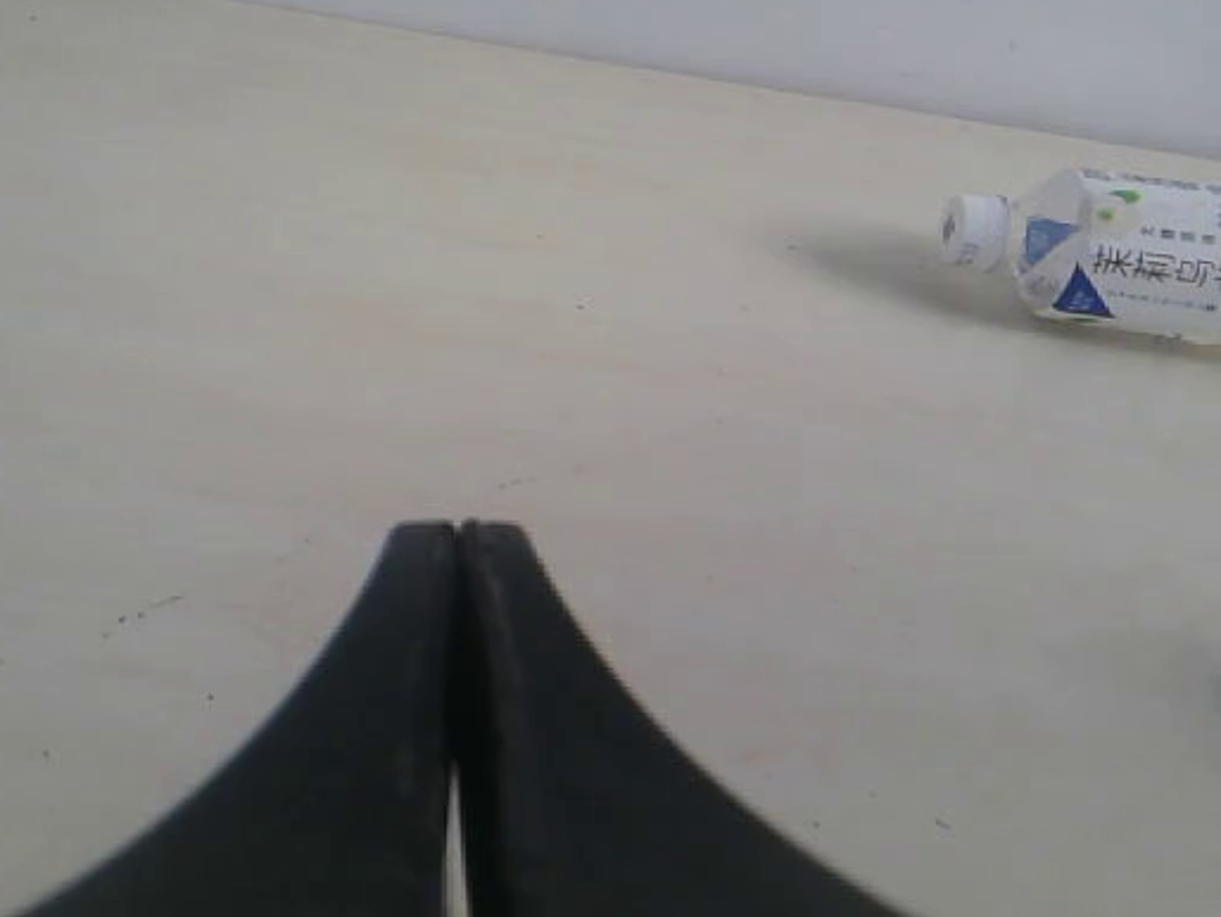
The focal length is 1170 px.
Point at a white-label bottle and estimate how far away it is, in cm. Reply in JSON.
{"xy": [1103, 255], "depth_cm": 45.8}
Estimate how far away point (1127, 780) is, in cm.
31.6
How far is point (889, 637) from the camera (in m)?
0.347
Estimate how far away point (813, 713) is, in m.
0.323
